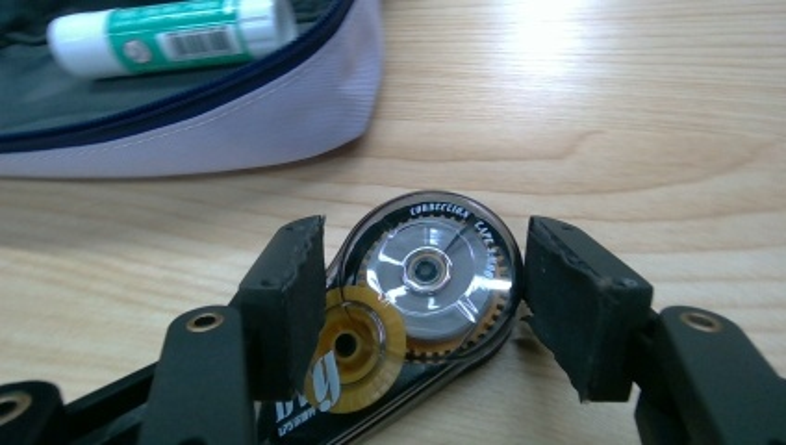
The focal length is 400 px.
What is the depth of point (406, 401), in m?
0.095
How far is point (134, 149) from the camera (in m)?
0.117
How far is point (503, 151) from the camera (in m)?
0.137
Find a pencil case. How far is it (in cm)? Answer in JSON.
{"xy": [266, 112], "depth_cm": 11.5}
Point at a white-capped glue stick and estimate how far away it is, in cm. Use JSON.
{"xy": [197, 32], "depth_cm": 15.6}
